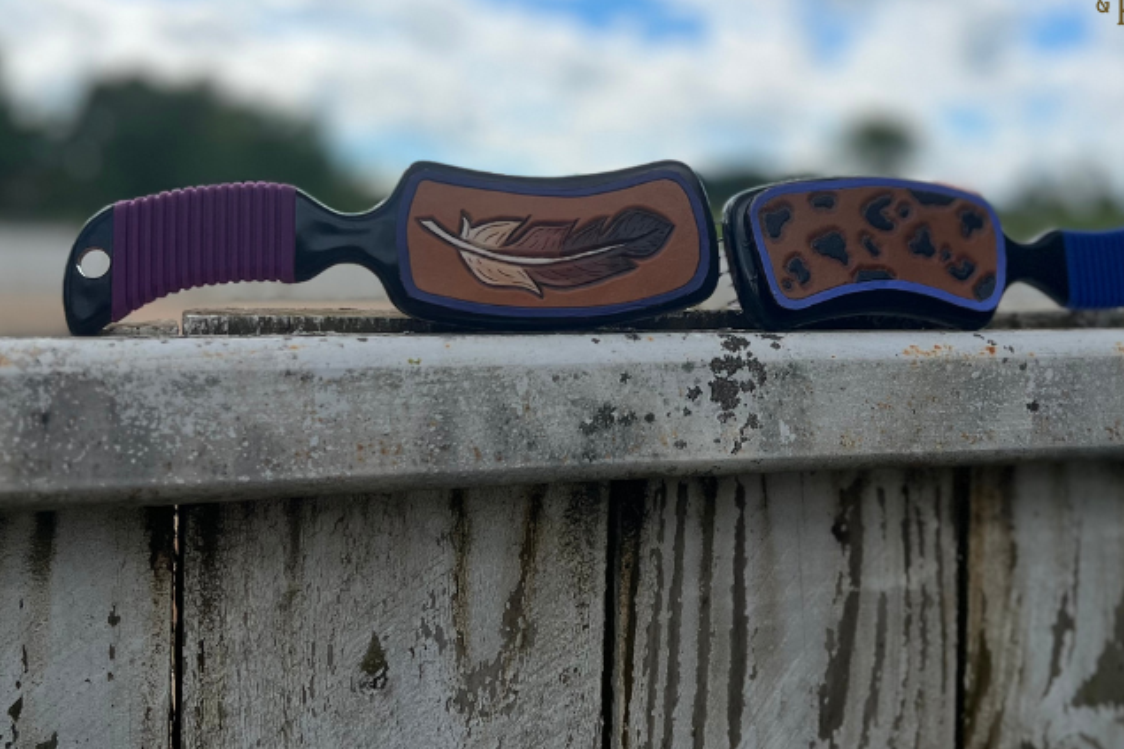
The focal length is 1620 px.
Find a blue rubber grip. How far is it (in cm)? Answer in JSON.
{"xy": [1123, 264], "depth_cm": 65.6}
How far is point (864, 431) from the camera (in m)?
0.569
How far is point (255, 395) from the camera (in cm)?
50.3
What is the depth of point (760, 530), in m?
0.587
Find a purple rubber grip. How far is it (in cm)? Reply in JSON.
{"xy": [200, 239], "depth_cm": 54.2}
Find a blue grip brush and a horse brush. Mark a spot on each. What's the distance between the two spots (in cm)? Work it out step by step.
Blue grip brush: pixel (931, 254), depth ≈ 60.3 cm
Horse brush: pixel (418, 247), depth ≈ 54.8 cm
Difference in the image plane ≈ 18.4 cm
Depth difference = 60.3 - 54.8 = 5.5 cm
Total distance = √(difference in the image plane² + depth difference²) = √(18.4² + 5.5²) = 19.2 cm
